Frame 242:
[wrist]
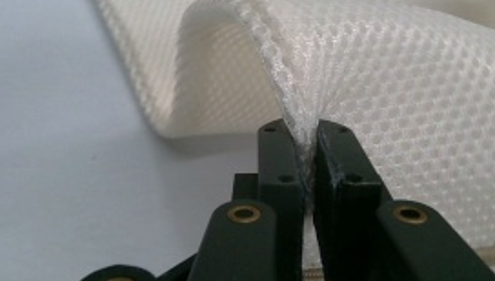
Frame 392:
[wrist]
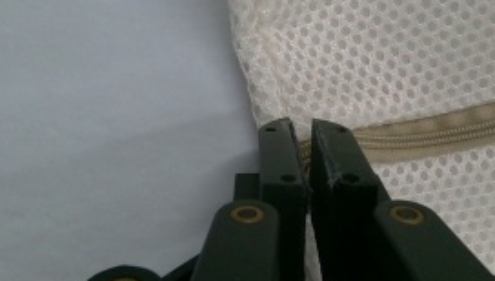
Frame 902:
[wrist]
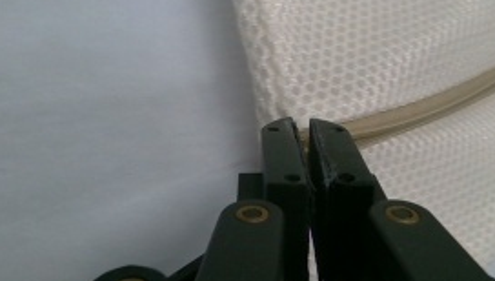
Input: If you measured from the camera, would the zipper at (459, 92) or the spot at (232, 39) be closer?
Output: the spot at (232, 39)
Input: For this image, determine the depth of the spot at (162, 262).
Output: 12.8 cm
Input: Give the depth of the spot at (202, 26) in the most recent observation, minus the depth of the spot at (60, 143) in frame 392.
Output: 2.3 cm
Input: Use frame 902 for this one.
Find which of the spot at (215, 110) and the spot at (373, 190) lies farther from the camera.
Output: the spot at (215, 110)
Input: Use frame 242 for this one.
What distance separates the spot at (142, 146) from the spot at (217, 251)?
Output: 14.2 cm
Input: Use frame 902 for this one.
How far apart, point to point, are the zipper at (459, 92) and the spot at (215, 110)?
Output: 14.7 cm
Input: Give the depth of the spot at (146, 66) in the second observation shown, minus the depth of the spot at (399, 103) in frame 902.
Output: -5.3 cm
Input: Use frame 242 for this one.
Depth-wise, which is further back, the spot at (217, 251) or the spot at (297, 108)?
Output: the spot at (297, 108)
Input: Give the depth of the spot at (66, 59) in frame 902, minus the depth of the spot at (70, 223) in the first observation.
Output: -5.0 cm
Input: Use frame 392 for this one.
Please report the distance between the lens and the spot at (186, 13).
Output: 14.0 cm
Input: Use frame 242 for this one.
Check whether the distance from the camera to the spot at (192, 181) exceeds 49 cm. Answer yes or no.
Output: no
